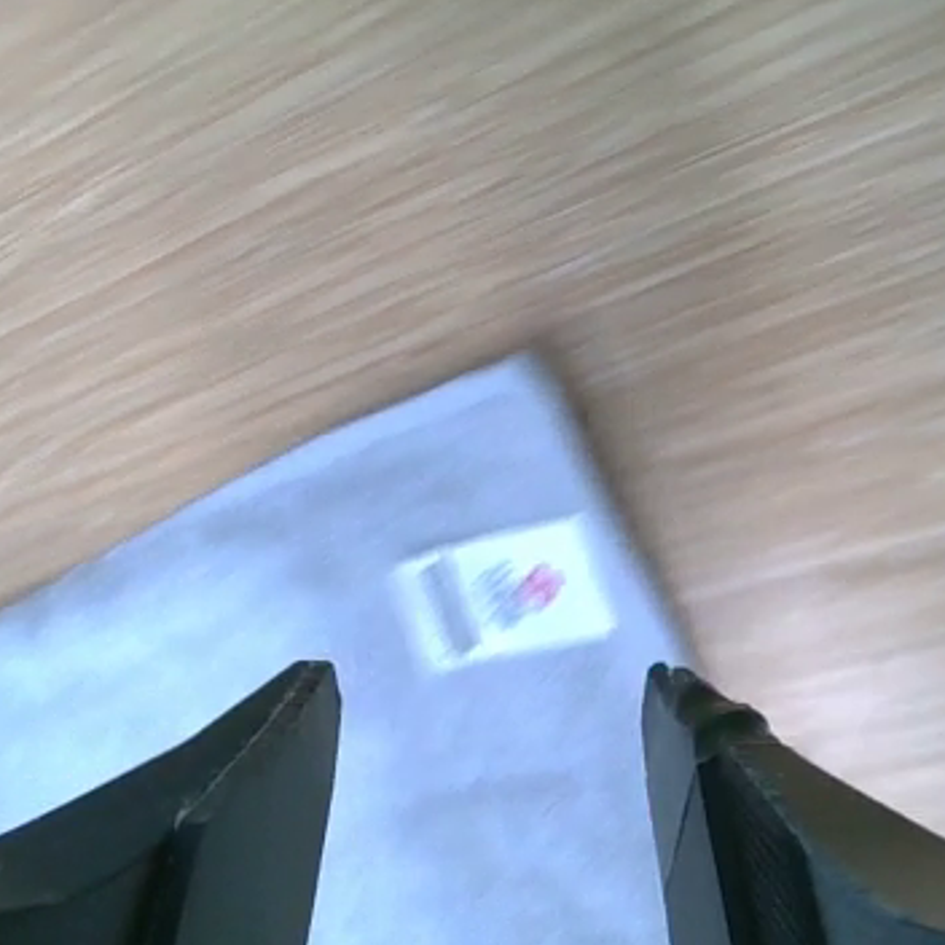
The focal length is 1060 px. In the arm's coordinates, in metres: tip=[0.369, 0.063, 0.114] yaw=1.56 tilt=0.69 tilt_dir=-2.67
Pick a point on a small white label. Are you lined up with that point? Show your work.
Small white label: pixel (503, 602)
Going straight down, the gripper lands at: (655, 526)
Error right in the image ≈ -0.037 m
Error up in the image ≈ -0.023 m
Image right, in the arm's axes = (cos(yaw), sin(yaw)) = (cos(1.56), sin(1.56)) = (0.011, 1.000)
Image up, in the arm's axes = (-sin(yaw), cos(yaw)) = (-1.000, 0.011)
Move = error right * image right + error up * image up = -0.037 * (0.011, 1.000) + (-0.023) * (-1.000, 0.011) = (0.023, -0.037) m
New position = tip + move = (0.369, 0.063) + (0.023, -0.037) = (0.392, 0.026) m
Length of the move = sqrt(0.023^2 + (-0.037)^2) = 0.044 m
Lined up (within 0.02 m)? 0.044 >= 0.02, so no
